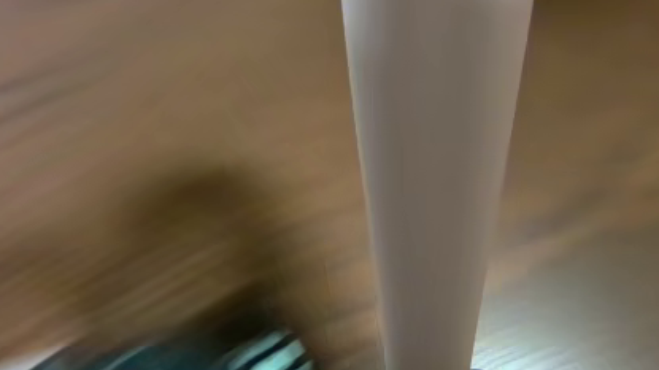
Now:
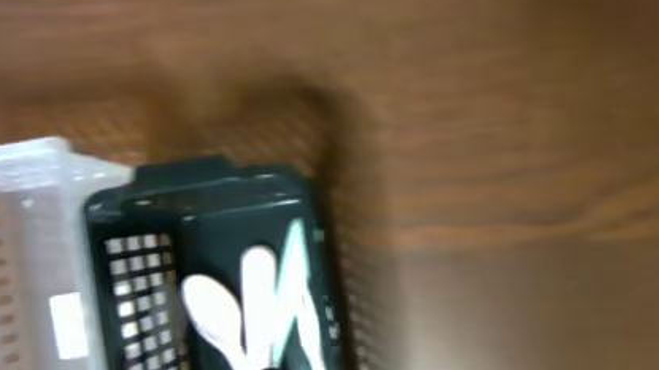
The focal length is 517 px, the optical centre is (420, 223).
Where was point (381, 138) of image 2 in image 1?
[307, 201]
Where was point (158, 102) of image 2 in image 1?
[53, 263]
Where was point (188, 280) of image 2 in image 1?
out of view
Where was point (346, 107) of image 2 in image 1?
[250, 180]
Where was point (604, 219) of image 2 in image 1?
[640, 187]
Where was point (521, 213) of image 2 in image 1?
[522, 224]
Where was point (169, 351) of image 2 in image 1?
out of view
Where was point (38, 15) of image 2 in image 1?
out of view
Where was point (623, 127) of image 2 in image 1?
[616, 48]
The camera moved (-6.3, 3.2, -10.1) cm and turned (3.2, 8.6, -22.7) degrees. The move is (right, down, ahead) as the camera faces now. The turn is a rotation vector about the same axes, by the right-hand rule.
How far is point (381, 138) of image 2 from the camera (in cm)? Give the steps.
Match in image 1: (307, 201)
Lens distortion: small
Corrected for the turn = (307, 201) rotated by (-3.2, -8.6, 22.7) degrees = (237, 170)
Disparity in x = 237 − 381 = -144 px
Pixels from centre = 237 − 420 = -183 px
Depth = (focal length × move right − pixels from centre × move ahead) ÷ disparity = (517 × (-6.3) − (-183) × (-10.1)) ÷ (-144) = (-3257.1 − 1848.3) ÷ (-144) = -5105.4 ÷ (-144) = 35.5 cm
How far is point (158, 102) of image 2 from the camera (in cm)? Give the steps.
Match in image 1: (53, 263)
Lens distortion: small
Corrected for the turn = (53, 263) rotated by (-3.2, -8.6, 22.7) degrees = (-66, 118)
Disparity in x = -66 − 158 = -224 px
Pixels from centre = -66 − 420 = -486 px
Depth = (focal length × move right − pixels from centre × move ahead) ÷ disparity = (517 × (-6.3) − (-486) × (-10.1)) ÷ (-224) = (-3257.1 − 4908.6) ÷ (-224) = -8165.7 ÷ (-224) = 36.5 cm
